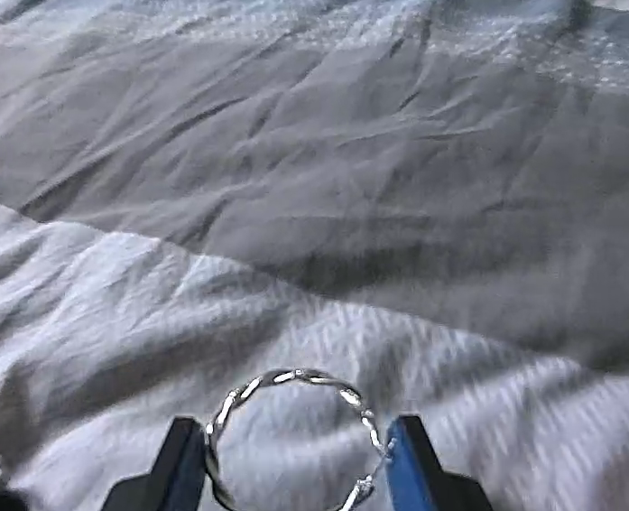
For this image, is the camera closer to the spot at [27, 66] or not, when compared with the spot at [84, 444]?
Answer: No.
Measure how much further back the spot at [144, 116] is relative to the spot at [28, 429]. Use centimeters. Spell it out.
Answer: Eleven centimetres.
Is it the spot at [226, 233] or the spot at [316, 440] that's farther from the camera?
Answer: The spot at [226, 233].
Along the viewing direction, how far away is the spot at [477, 250]? Use centimeters. Spell it out.
Answer: Seventeen centimetres.
